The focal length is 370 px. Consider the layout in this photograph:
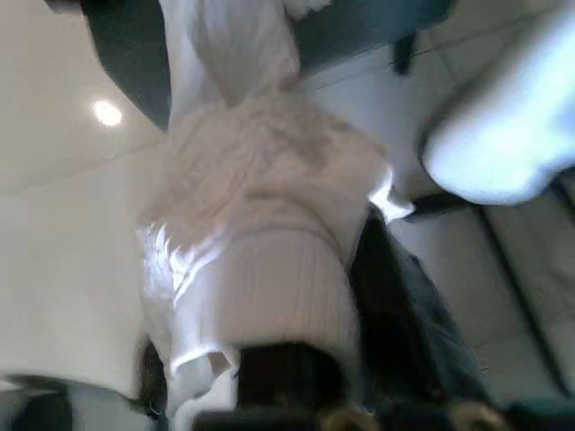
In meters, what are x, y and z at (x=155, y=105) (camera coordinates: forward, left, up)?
(0.507, 0.189, 0.153)

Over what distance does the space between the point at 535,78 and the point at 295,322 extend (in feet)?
0.852

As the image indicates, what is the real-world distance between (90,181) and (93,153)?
0.069m

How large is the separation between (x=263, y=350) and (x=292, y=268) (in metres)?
0.026

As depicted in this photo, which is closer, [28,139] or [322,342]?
[322,342]

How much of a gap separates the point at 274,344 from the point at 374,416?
24mm

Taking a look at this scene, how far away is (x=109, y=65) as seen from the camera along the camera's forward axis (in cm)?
45.9

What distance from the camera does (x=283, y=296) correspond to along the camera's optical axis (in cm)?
8.7

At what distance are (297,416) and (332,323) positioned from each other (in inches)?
0.91

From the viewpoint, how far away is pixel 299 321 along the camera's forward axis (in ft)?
0.261

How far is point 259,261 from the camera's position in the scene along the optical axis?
0.323 feet

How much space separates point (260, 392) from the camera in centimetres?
6.0

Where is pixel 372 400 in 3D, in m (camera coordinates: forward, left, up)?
(0.077, -0.018, -0.040)

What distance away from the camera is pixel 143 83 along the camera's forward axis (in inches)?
18.85

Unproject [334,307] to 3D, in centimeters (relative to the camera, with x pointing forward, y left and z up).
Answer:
(8.3, -1.0, -2.1)

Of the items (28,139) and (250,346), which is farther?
(28,139)

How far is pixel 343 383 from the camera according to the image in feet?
0.240

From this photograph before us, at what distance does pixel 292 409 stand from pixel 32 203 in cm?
100.6

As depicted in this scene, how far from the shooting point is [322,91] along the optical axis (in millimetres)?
785

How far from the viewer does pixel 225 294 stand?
0.326 feet

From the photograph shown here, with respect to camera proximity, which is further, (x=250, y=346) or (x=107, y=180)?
(x=107, y=180)
